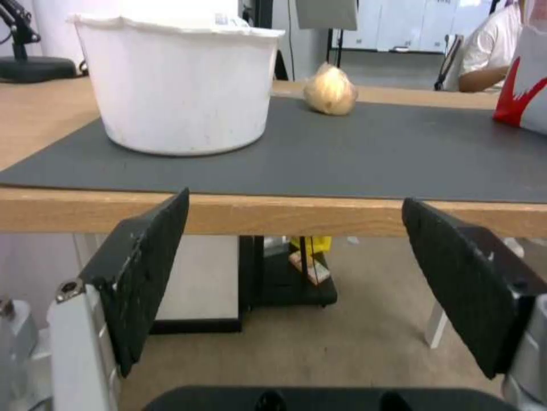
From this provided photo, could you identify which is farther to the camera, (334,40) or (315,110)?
(334,40)

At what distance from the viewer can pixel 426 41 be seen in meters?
2.909

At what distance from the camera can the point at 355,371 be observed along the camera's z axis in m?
1.034

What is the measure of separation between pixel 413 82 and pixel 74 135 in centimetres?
351.5

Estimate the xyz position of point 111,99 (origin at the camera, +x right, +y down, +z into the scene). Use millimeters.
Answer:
(-162, -80, 275)

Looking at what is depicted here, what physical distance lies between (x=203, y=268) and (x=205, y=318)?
18.3 centimetres

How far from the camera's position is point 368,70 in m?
3.062

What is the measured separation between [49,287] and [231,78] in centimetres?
108.4

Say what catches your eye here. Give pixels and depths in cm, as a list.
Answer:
- bowl (180, 85): 26.3 cm
- mat (342, 154): 34.6 cm

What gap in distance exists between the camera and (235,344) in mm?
1098

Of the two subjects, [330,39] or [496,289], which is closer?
[496,289]

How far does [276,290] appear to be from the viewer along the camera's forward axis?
1246 millimetres

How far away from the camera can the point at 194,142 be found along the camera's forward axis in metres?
0.295

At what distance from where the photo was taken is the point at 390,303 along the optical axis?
1317 mm

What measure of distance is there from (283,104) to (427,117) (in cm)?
28.0

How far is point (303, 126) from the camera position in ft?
1.420

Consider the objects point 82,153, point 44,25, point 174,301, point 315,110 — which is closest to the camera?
point 82,153

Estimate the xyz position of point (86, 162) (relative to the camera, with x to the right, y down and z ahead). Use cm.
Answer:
(-19.0, -3.4, 28.0)
